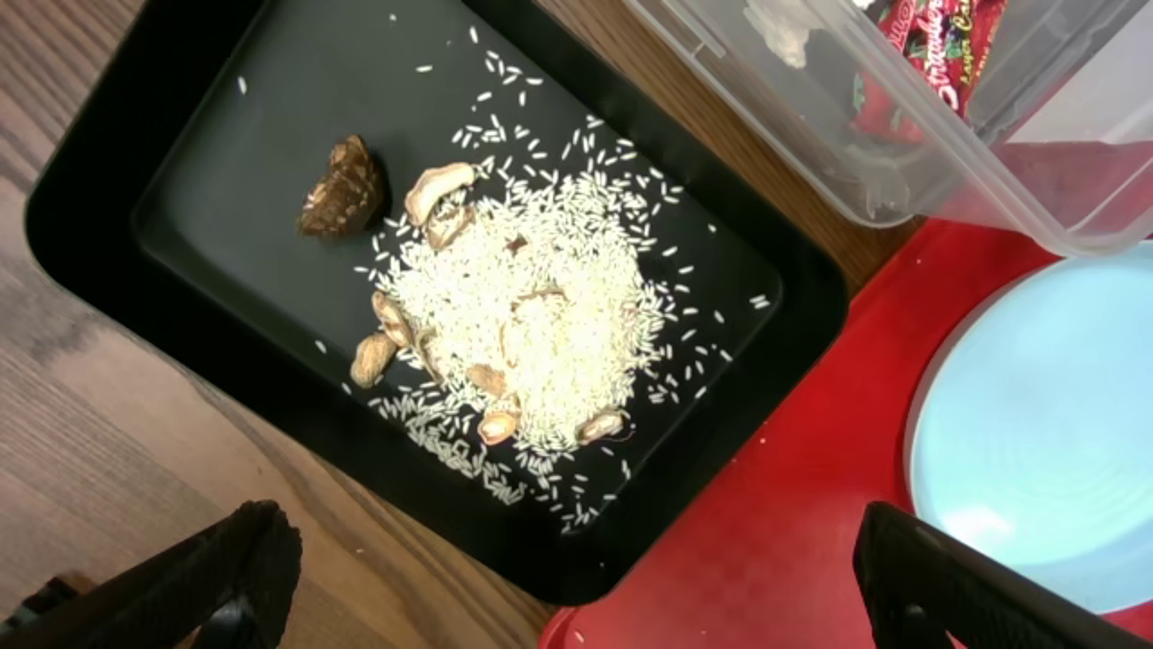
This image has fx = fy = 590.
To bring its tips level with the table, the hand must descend 174 millimeters.
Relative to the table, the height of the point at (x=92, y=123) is 33 millimeters.
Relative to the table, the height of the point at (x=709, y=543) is 0 millimeters.
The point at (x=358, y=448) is 19 millimeters above the table.
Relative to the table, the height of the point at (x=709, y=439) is 20 millimeters.
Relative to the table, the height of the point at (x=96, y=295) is 28 millimeters.
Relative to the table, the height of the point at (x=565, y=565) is 17 millimeters.
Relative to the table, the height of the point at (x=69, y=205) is 25 millimeters.
